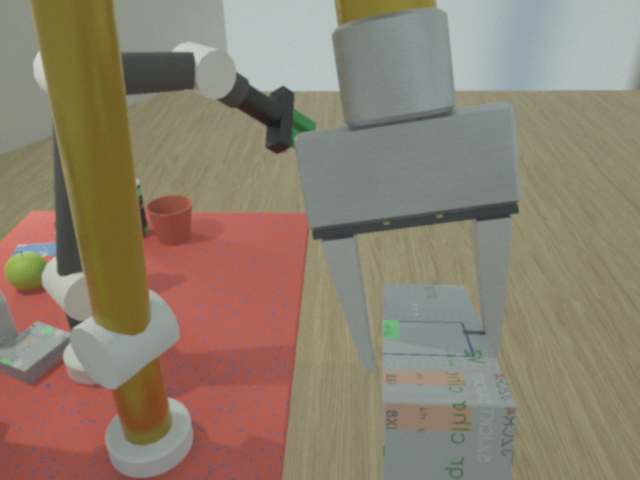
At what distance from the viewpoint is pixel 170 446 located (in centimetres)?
68.3

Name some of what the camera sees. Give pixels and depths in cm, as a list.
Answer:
- box (441, 389): 31.0 cm
- card (38, 248): 115.0 cm

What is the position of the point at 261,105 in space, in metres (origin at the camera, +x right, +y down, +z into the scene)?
(-0.093, -0.214, 0.898)

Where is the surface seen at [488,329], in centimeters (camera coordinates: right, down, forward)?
(11.3, 6.0, 37.7)

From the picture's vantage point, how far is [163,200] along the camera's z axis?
1174 millimetres

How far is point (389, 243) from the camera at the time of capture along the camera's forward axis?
2922 millimetres

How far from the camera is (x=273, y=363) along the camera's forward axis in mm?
854

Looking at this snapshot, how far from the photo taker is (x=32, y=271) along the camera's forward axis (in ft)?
3.27

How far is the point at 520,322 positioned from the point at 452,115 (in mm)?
2198

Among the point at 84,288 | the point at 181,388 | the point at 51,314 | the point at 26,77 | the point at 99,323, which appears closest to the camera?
the point at 99,323

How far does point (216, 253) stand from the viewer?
1126 mm

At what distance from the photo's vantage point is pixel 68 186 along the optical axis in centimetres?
50.4

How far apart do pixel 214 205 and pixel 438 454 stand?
3108 mm

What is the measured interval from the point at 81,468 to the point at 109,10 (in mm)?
548

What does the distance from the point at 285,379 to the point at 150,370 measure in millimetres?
240

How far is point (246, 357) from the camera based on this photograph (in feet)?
2.84

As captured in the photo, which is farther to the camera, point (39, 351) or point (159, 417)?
point (39, 351)
